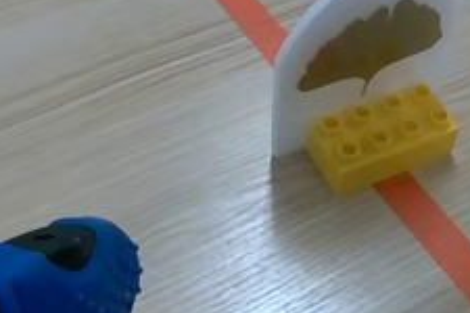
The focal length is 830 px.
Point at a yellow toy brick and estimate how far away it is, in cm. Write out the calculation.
Pixel: (377, 140)
Edge pixels: (316, 161), (450, 114)
Size in the image = √((450 - 316)² + (161 - 114)²) = 142 px
Physical size ≈ 6.8 cm
Distance = focal length × physical size / size in the image = 830 × 6.8 / 142 = 39.7 cm
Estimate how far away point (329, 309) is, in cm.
34.0
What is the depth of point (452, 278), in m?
0.355
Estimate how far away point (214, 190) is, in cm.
37.3
